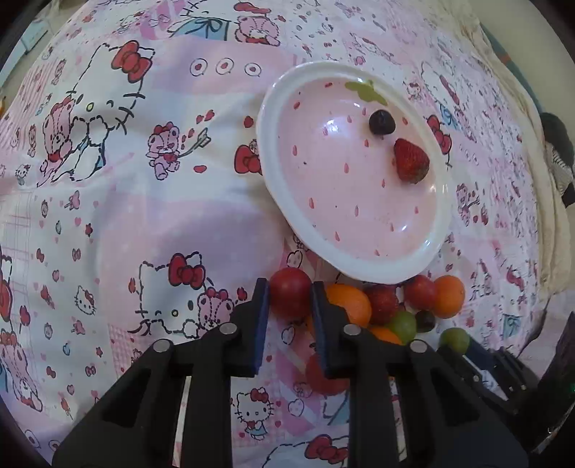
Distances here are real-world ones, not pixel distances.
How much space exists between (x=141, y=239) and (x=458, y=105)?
0.450 m

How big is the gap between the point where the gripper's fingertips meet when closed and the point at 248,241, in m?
0.038

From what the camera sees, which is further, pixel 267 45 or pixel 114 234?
pixel 267 45

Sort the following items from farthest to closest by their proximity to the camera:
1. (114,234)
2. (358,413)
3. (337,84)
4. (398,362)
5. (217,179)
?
(337,84) > (217,179) > (114,234) > (398,362) > (358,413)

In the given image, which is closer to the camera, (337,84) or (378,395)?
(378,395)

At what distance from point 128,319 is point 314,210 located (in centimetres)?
14.6

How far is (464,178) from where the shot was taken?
216 mm

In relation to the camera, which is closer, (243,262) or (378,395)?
(378,395)

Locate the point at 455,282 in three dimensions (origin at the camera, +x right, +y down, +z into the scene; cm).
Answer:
(16.0, 5.0, 16.5)

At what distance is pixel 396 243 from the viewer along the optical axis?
0.585 feet

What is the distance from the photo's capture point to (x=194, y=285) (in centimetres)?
12.0

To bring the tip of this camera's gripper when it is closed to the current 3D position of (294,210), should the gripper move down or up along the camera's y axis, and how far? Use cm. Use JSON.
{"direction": "up", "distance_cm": 4.7}

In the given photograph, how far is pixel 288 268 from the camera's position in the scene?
13.7cm

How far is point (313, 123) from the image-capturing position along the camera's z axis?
170 mm

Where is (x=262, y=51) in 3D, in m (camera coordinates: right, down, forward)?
(-0.023, -0.154, 0.144)

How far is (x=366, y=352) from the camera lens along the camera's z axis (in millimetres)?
63

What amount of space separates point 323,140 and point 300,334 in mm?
153

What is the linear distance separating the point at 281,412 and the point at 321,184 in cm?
16.8

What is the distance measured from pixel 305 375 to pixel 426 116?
290 mm

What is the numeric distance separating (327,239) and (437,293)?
126 millimetres

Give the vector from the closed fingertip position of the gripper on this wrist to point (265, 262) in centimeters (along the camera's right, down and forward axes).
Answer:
(-1.5, -1.5, 0.7)

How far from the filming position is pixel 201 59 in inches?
5.07

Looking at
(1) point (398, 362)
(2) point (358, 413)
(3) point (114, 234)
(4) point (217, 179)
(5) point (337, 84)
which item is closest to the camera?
(2) point (358, 413)

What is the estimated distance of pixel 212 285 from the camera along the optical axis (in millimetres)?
125

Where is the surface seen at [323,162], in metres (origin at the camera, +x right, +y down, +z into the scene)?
(0.027, -0.055, 0.171)

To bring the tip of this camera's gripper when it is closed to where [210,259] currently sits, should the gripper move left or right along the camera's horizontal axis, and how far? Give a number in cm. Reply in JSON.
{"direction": "left", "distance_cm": 4.6}

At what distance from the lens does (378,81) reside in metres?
0.178
